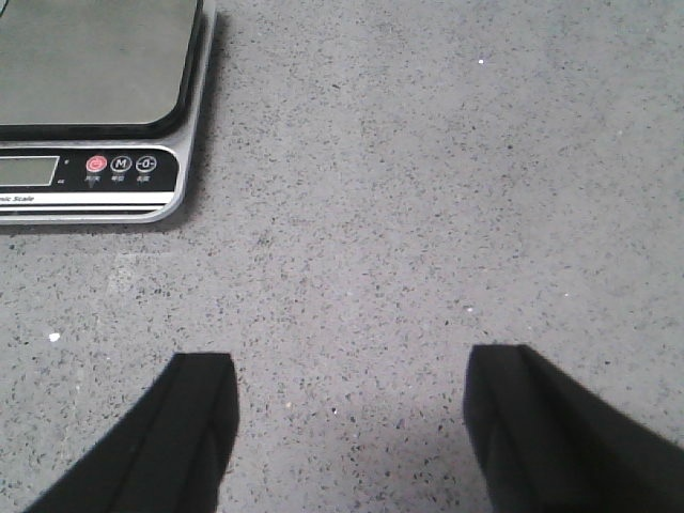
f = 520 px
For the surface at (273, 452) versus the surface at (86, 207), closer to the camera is the surface at (273, 452).
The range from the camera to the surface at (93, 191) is 30.2 cm.
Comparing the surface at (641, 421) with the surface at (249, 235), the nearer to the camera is the surface at (641, 421).
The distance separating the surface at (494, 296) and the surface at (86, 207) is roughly 23.2 cm.
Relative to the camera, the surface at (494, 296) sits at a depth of 28.9 cm.
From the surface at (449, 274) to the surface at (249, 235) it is 11.8 cm.
